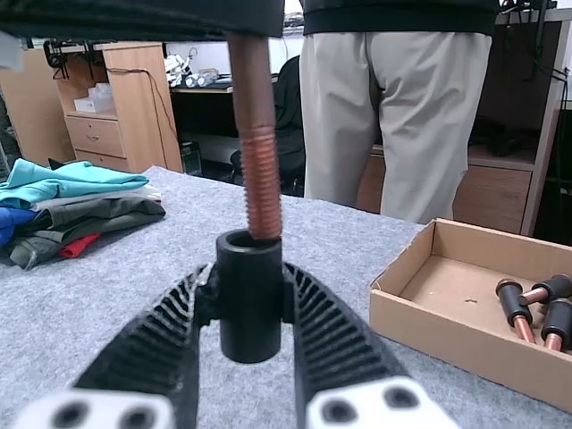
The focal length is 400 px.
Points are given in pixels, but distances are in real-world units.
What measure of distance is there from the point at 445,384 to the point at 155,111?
187.8 cm

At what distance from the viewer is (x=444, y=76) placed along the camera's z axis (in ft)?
2.150

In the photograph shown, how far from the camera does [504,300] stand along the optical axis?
33.0 centimetres

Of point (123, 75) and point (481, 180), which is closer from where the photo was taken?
point (481, 180)

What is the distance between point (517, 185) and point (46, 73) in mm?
2359

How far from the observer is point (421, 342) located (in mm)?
296

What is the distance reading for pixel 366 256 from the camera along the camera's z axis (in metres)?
0.430

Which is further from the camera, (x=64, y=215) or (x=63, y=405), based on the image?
(x=64, y=215)

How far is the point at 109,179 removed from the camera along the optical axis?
529mm

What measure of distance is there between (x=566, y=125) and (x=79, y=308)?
1290 millimetres

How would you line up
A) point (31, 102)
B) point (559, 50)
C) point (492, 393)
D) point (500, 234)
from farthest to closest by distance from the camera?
point (31, 102) > point (559, 50) > point (500, 234) > point (492, 393)

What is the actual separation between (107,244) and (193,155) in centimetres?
174.6

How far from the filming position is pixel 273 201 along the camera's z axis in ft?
0.402

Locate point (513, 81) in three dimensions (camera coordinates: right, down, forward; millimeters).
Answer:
(688, -374, 1203)

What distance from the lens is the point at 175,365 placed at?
8.5 centimetres

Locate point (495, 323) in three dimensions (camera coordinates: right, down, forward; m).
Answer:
(0.173, 0.093, 0.328)

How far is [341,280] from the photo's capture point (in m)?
0.396
